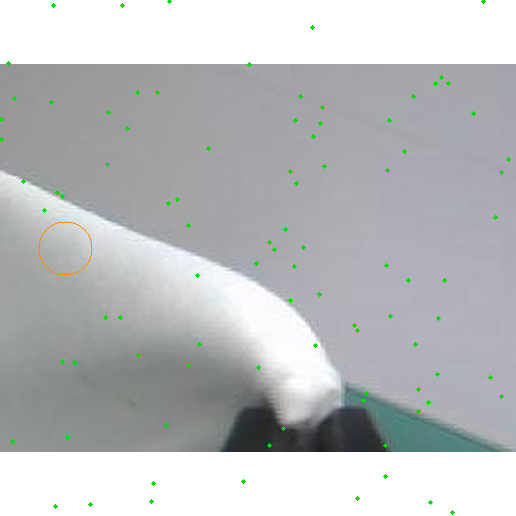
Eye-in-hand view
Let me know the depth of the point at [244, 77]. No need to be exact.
Looks like 2.6 m.
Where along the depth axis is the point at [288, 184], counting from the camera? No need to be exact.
The depth is 2.3 m.
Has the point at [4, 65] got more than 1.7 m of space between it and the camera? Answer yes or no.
yes
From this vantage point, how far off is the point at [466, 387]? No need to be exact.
It's about 1.9 m away.
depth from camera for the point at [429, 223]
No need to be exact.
Approximately 2.3 m.
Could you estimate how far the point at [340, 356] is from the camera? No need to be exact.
1.9 m, roughly.
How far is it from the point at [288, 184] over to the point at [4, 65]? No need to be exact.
0.8 m
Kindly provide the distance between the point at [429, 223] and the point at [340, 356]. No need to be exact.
The distance is about 0.5 m.
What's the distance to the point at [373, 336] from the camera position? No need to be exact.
About 1.9 m.
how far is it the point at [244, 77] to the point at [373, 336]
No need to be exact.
Straight line: 1.0 m.
